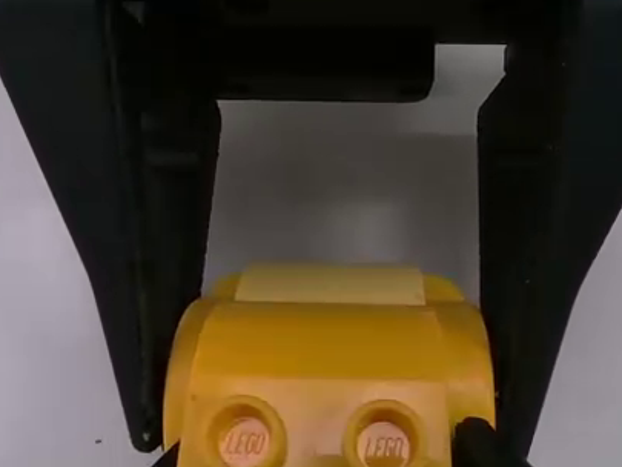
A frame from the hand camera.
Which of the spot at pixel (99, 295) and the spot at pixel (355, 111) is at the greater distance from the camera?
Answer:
Farther: the spot at pixel (355, 111)
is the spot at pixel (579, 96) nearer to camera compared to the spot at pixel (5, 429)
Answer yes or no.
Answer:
Yes
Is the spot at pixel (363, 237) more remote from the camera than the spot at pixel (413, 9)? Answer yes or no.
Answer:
Yes
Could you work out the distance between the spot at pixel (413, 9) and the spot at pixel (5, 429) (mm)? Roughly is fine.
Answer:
Estimated: 117mm.
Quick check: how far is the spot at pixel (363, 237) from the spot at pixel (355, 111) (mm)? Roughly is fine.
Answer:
~38mm
